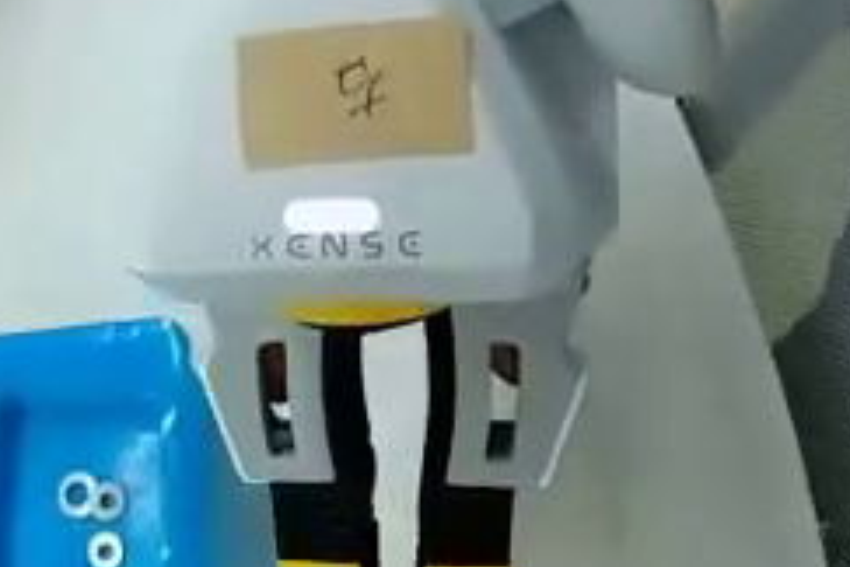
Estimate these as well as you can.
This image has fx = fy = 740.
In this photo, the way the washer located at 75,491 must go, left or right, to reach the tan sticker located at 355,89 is right.
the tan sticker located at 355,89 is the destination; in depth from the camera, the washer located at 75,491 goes closer
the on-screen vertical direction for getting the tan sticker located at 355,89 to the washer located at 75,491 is down
